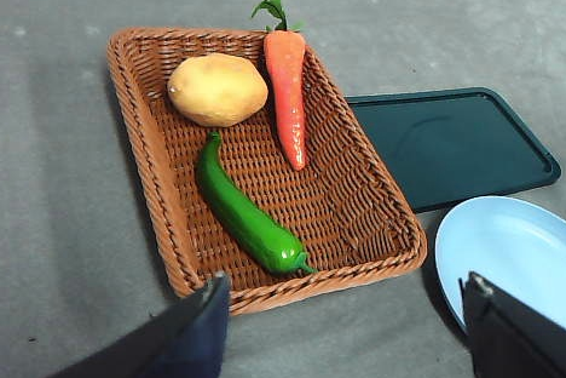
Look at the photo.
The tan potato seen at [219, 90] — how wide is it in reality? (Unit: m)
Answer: 0.086 metres
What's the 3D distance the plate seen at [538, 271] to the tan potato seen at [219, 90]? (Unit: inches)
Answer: 13.4 inches
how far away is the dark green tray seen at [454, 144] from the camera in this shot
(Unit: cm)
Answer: 61.7 centimetres
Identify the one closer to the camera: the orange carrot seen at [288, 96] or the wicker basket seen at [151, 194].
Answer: The wicker basket
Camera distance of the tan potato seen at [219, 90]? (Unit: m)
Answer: 0.463 metres
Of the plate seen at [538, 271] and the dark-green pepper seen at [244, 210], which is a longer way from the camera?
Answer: The plate
